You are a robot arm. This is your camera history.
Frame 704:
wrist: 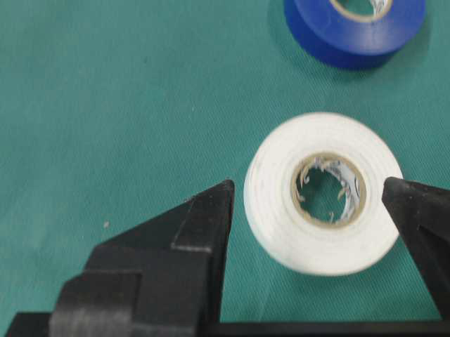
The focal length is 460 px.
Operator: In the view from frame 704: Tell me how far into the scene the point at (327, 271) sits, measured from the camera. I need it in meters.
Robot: 0.206 meters
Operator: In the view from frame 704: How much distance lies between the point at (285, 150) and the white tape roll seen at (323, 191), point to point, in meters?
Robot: 0.034 meters
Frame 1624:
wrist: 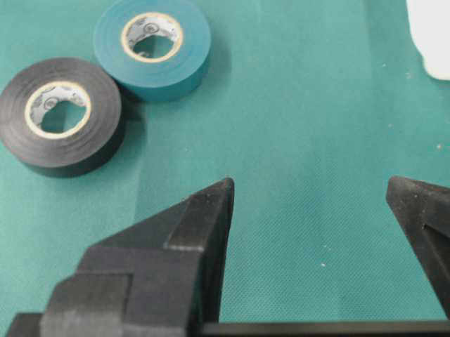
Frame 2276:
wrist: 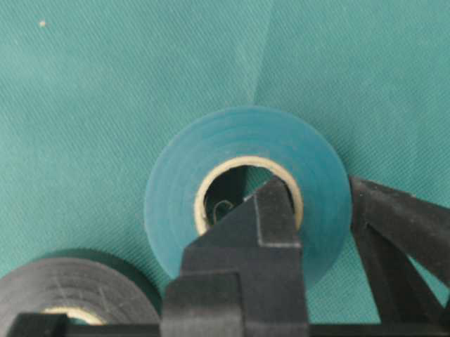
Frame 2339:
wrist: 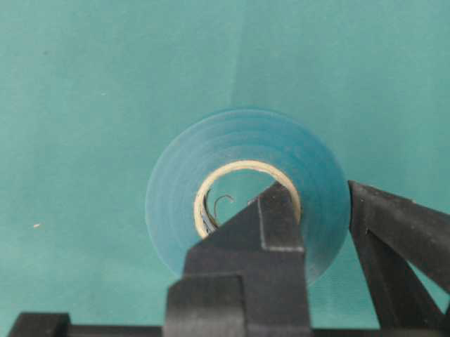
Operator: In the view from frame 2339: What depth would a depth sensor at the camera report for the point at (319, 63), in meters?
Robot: 0.246 meters
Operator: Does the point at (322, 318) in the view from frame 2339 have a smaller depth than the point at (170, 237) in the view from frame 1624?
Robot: no
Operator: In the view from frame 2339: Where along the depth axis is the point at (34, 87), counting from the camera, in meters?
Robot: 0.227 meters
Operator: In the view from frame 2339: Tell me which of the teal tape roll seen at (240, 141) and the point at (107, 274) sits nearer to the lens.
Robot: the teal tape roll seen at (240, 141)
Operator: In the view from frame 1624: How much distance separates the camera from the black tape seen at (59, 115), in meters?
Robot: 0.274 meters
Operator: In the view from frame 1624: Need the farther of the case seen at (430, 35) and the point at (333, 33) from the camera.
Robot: the point at (333, 33)
